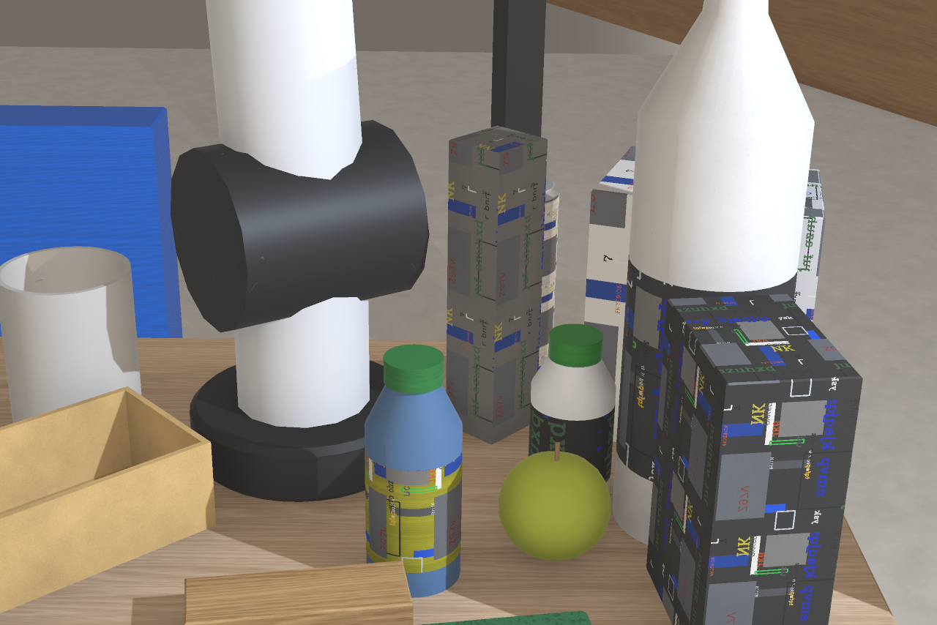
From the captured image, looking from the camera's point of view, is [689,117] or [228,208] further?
[228,208]

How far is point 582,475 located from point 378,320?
2.301 metres

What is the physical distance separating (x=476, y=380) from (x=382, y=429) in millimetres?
179

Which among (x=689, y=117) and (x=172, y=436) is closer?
(x=689, y=117)

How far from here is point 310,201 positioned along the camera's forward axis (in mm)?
770

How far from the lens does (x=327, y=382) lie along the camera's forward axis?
822 millimetres

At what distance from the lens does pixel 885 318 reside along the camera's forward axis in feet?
10.139

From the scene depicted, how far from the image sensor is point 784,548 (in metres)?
0.653

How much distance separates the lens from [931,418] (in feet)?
8.747

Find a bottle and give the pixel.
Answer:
(414, 471)

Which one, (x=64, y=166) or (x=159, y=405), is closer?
(x=159, y=405)

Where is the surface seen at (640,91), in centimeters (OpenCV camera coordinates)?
(58.1, -74.3, 482.0)

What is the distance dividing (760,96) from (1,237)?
1614 millimetres

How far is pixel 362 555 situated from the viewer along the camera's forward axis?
0.770 meters

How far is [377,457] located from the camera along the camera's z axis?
0.710 metres

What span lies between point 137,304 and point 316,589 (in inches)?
58.67

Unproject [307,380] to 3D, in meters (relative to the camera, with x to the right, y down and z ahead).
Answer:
(-0.092, 0.039, 0.816)

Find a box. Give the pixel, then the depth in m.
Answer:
(749,463), 0.632 m

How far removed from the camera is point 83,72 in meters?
4.931
